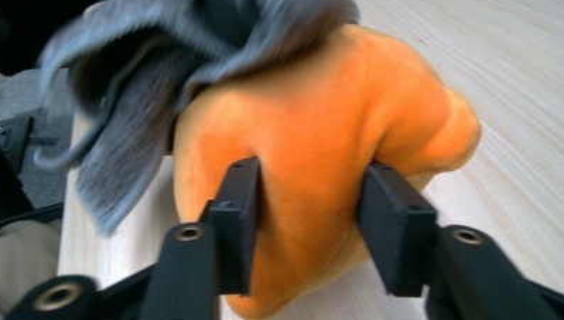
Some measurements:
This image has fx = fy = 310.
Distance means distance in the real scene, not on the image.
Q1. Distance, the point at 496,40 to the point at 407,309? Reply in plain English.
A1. ~31.3 centimetres

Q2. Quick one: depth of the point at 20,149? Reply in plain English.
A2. Roughly 109.2 centimetres from the viewpoint.

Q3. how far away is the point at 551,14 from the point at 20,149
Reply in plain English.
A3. Best guess: 146.4 centimetres.

